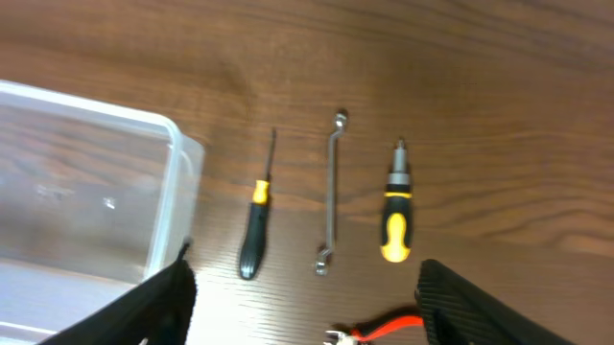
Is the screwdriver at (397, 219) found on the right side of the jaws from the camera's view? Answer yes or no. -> yes
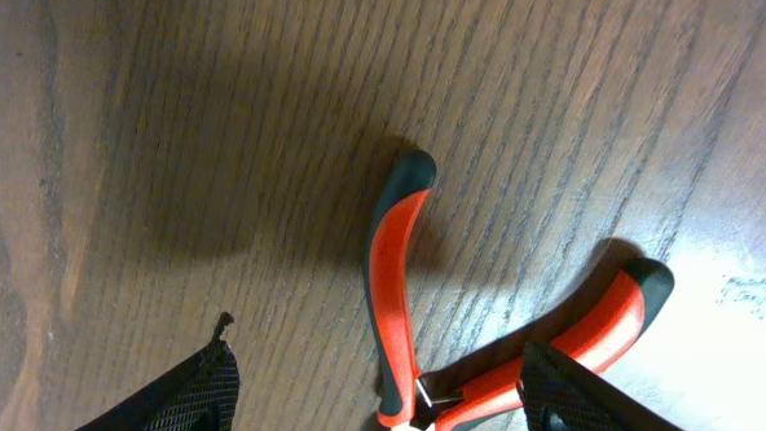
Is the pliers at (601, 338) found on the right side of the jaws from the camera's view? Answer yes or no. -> yes
